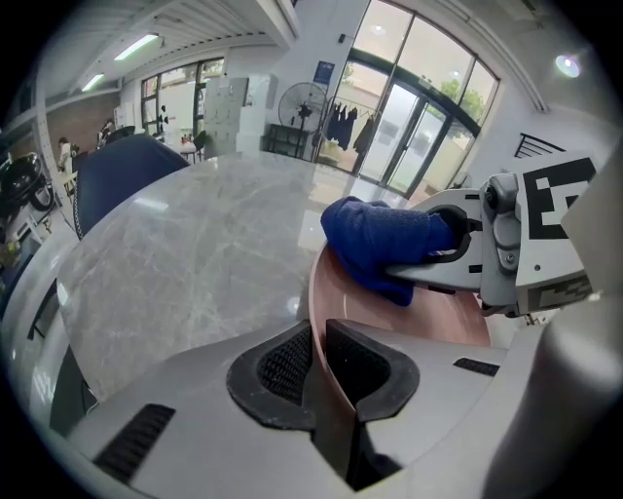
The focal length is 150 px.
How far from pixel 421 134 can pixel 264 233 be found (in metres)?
4.161

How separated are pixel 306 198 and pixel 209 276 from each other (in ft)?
0.691

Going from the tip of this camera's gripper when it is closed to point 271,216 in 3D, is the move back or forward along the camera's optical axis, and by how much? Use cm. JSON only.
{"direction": "forward", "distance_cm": 9.5}

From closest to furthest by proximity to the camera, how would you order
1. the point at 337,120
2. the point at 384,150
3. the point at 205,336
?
the point at 205,336, the point at 337,120, the point at 384,150

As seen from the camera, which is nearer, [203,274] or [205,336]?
[205,336]

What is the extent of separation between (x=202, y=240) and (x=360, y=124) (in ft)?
11.167

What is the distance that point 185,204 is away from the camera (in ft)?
0.572

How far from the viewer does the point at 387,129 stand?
2496 millimetres

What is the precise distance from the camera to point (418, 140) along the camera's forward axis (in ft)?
8.275

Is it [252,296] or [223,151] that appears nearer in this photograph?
[252,296]

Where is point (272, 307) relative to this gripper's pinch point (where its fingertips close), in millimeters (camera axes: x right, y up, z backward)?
(-47, 2, -9)

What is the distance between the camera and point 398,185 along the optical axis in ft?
10.895

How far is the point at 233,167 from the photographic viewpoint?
0.991 ft

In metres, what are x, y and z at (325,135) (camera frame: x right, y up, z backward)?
(0.163, 2.136, -2.405)

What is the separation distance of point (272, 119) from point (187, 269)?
3.214 m

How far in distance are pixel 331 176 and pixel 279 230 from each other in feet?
1.020

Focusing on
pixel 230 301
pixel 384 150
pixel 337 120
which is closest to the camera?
pixel 230 301

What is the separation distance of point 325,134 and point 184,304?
3190 millimetres

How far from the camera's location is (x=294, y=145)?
253.3cm

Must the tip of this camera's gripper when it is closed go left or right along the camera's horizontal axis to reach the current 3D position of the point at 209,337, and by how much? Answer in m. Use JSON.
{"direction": "left", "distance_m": 0.089}

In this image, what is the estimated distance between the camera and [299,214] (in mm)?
226

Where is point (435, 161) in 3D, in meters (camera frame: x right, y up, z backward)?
(2.911, 2.139, -2.725)

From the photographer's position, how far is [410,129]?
2392mm

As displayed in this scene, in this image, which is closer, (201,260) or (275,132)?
(201,260)

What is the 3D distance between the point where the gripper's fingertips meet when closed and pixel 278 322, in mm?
40

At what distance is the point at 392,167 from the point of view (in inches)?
119.99

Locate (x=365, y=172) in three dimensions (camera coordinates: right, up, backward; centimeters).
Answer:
(117.0, 184.3, -323.7)
